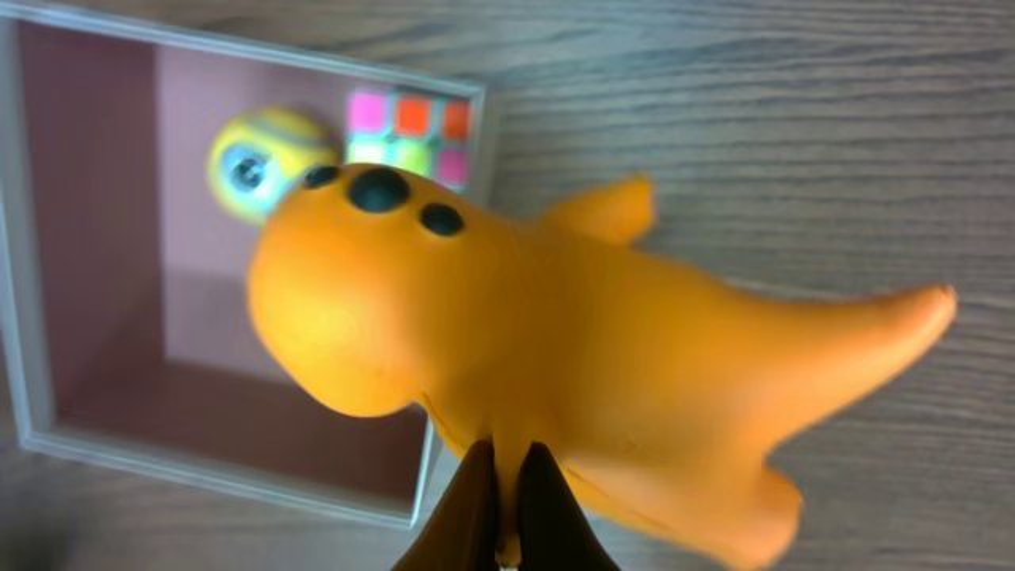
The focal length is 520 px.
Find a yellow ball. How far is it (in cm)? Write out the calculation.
Location: (273, 143)
Opposite edges: (214, 196), (313, 121)
Apparent size = sqrt((313 - 214)**2 + (196 - 121)**2) = 124 px
Real size ~ 5.7 cm
Depth = focal length * real size / apparent size = 520 * 5.7 / 124 = 23.9 cm
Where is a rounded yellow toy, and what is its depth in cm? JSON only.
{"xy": [435, 278], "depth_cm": 11.5}
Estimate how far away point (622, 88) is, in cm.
25.6
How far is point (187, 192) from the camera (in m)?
0.294
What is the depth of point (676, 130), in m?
0.259
